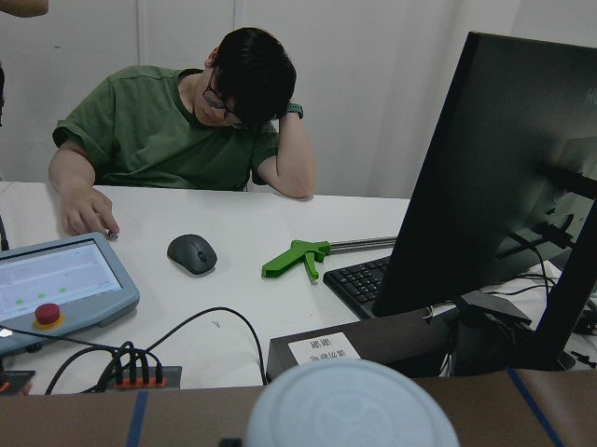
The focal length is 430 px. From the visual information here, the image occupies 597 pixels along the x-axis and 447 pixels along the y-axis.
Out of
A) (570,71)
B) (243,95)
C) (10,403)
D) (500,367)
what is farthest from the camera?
(243,95)

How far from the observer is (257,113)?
98.0cm

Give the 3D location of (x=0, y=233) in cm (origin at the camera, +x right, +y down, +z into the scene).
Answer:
(-52.9, 2.0, 76.0)

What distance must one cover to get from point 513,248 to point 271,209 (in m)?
0.57

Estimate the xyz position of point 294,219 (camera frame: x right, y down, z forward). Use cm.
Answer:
(-1.2, -0.6, 98.6)

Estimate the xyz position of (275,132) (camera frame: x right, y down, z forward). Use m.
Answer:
(-0.065, -0.241, 1.162)

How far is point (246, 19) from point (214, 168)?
1.18 meters

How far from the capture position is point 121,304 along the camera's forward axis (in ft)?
2.05

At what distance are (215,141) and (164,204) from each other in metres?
0.24

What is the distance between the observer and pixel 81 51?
1937 mm

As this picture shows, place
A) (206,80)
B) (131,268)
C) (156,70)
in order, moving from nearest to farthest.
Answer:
(131,268)
(206,80)
(156,70)

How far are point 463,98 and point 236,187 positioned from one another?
0.89 metres

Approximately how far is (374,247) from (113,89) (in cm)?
73.3

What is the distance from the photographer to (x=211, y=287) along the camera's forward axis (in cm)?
73.4

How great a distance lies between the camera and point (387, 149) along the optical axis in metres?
2.44

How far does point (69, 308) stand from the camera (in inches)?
23.67

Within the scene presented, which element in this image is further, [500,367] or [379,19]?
[379,19]

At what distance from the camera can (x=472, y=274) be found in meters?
0.56

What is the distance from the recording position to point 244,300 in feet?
2.34

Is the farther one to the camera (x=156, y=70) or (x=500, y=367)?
(x=156, y=70)

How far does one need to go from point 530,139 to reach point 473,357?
313mm

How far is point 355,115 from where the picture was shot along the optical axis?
2.31 m

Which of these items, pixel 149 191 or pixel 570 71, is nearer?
pixel 570 71
